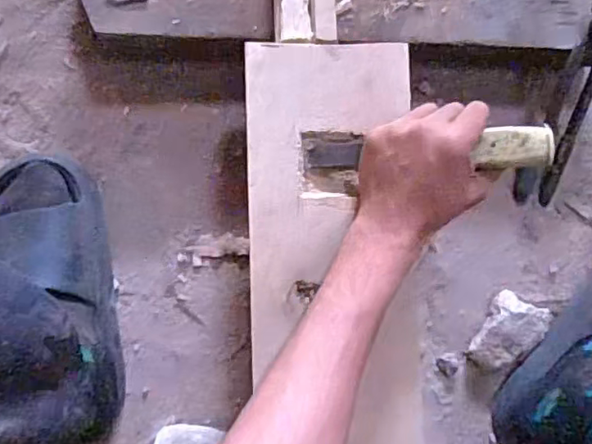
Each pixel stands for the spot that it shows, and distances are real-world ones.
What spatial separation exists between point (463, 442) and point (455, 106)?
0.366 meters

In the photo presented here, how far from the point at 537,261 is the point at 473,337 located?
0.106 m

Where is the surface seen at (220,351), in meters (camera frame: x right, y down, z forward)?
(-0.072, 0.124, 0.595)

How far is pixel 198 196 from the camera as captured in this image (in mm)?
594

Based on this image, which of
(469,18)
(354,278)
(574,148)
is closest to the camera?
(354,278)

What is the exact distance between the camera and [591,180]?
0.620 meters

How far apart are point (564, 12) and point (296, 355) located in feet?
1.361

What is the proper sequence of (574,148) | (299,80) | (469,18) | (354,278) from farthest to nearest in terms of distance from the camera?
(574,148), (469,18), (299,80), (354,278)

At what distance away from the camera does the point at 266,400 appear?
35.1cm

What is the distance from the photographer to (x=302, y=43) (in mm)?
454

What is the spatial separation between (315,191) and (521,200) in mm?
256

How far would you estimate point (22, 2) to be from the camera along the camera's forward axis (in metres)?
0.553

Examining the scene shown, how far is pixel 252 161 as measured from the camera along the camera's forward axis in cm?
46.4

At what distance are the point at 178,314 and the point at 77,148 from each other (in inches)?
7.48

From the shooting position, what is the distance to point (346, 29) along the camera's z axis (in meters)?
0.514

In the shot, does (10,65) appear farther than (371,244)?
Yes

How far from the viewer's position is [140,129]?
58.1 centimetres

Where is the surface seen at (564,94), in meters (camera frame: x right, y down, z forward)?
(0.269, -0.127, 0.561)

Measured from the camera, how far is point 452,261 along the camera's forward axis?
0.608 metres

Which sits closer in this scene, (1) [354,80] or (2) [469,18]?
(1) [354,80]

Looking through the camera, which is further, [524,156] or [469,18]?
[469,18]

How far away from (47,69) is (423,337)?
46.0 cm

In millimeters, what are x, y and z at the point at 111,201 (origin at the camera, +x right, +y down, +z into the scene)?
(-180, -22, 586)
